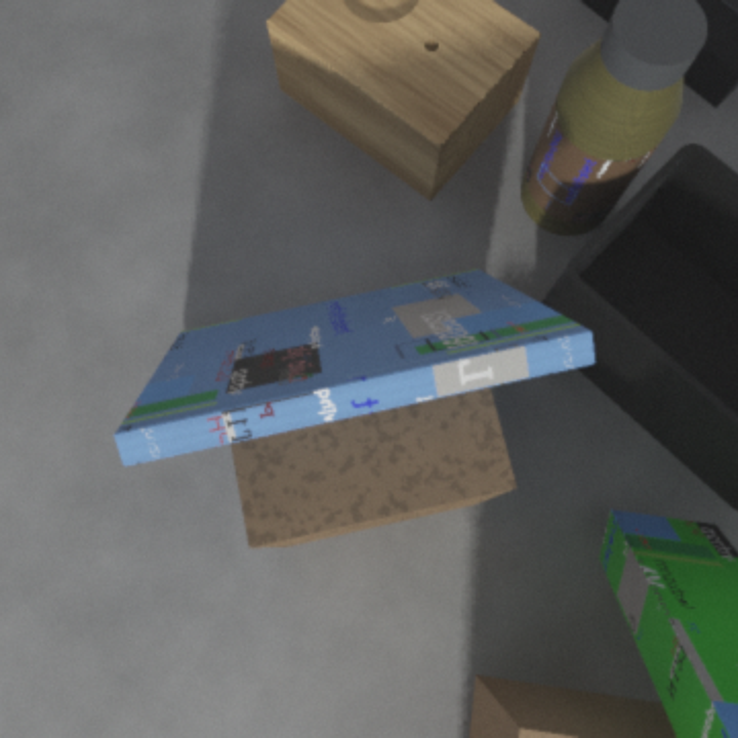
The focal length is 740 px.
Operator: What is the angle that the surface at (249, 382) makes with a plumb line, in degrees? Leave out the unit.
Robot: 30
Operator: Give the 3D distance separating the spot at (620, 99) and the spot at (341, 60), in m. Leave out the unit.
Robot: 0.119
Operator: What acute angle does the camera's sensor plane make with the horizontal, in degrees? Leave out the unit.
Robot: 14
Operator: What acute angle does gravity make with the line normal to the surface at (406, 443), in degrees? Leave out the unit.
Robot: 0
